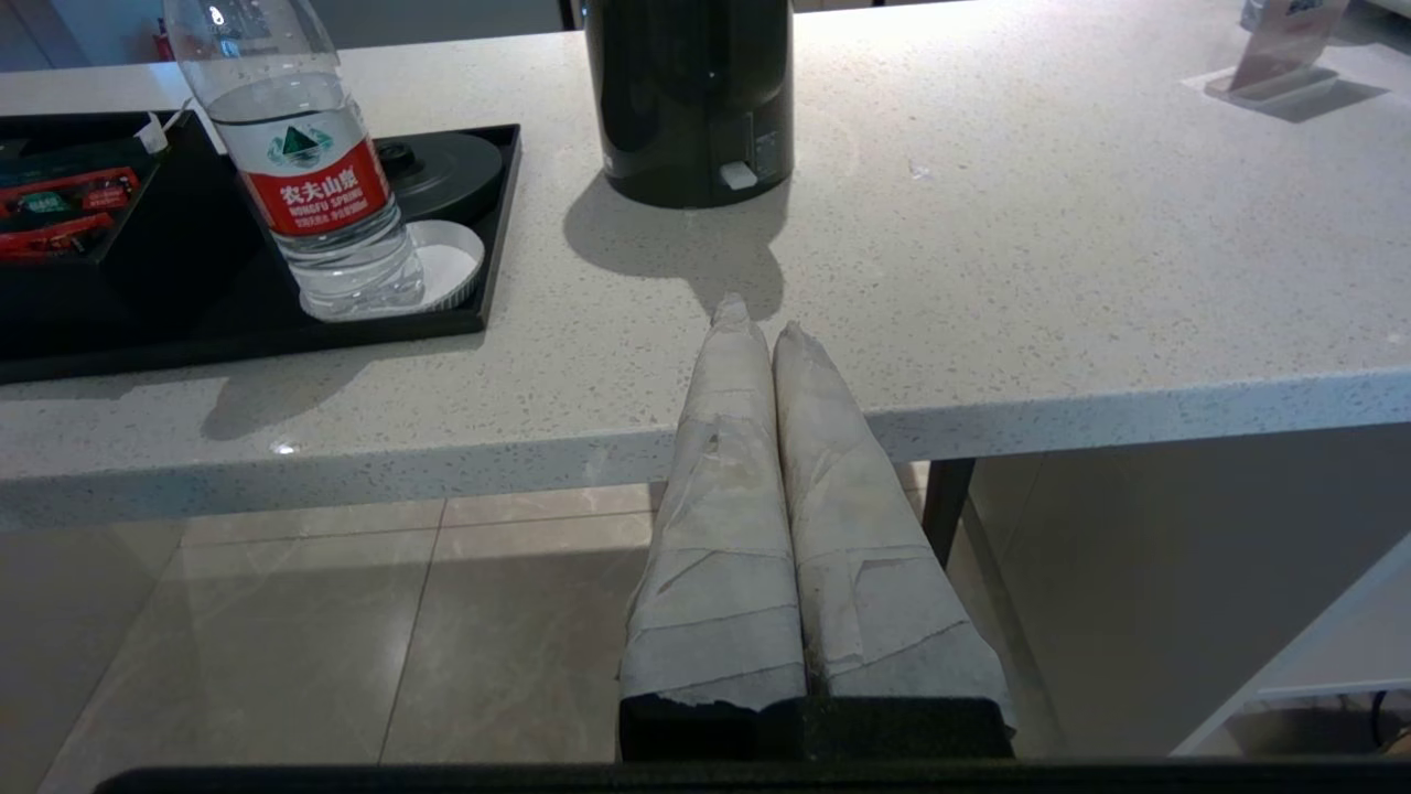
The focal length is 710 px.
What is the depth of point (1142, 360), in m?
0.306
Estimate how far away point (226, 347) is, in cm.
35.6
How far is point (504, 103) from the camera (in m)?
0.572
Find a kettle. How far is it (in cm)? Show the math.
Pixel: (693, 100)
Edge pixels: (596, 105), (792, 103)
Size in the image = sqrt((792 - 596)**2 + (105 - 103)**2) = 196 px
Actual size ~ 11.4 cm
Depth = focal length * actual size / size in the image = 710 * 11.4 / 196 = 41.3 cm
